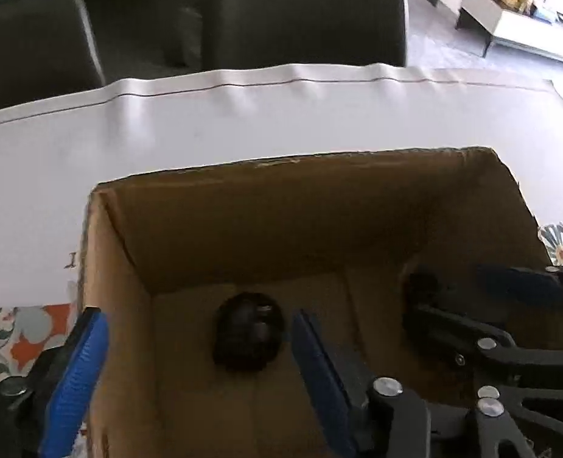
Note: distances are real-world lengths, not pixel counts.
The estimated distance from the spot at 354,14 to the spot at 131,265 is 59.8 cm.
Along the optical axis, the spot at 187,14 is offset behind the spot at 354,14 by 73.7 cm.
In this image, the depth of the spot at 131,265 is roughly 22.5 cm.
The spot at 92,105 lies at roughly 40.7 cm from the camera.
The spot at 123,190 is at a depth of 17.0 cm.
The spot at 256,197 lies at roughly 19.7 cm from the camera.
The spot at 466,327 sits 14.0 cm from the camera.
